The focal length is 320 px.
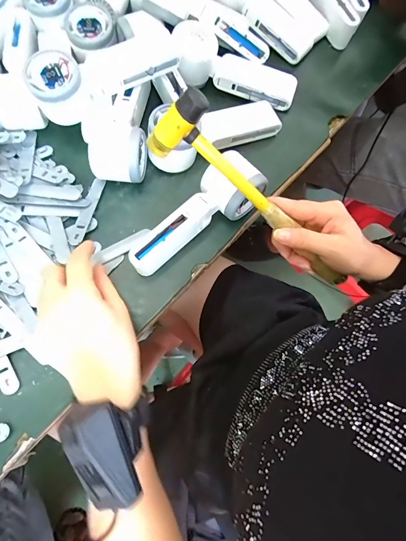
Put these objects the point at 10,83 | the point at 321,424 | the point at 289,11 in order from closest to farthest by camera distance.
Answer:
the point at 321,424 → the point at 10,83 → the point at 289,11

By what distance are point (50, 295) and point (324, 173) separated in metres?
0.58

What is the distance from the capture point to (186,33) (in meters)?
0.40

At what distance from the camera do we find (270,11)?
1.465ft

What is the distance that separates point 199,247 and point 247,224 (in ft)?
0.21

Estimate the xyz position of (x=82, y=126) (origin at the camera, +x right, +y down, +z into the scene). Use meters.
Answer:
(-0.144, -0.172, 0.382)

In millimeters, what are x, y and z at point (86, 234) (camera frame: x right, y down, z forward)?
(-130, -40, 358)

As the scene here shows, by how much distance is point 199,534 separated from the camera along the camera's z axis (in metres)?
0.46

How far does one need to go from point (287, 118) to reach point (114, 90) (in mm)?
221

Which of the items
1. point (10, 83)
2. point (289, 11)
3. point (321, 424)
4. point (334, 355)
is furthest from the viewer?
point (289, 11)

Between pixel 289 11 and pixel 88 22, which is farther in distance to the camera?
pixel 289 11

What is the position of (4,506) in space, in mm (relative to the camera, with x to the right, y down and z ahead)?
(-291, 346, 475)

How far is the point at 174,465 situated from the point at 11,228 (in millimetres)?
345

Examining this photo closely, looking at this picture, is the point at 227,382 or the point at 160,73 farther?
the point at 227,382

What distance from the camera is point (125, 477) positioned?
0.682ft

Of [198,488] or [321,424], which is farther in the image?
[198,488]

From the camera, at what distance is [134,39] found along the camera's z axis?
0.39 metres

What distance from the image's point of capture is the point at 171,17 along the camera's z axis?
0.40m

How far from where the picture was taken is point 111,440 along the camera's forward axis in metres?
0.21

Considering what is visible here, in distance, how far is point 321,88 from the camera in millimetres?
443

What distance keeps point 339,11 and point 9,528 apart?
859 millimetres

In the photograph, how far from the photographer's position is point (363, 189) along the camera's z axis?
25.30 inches

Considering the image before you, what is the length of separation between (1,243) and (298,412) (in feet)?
1.06
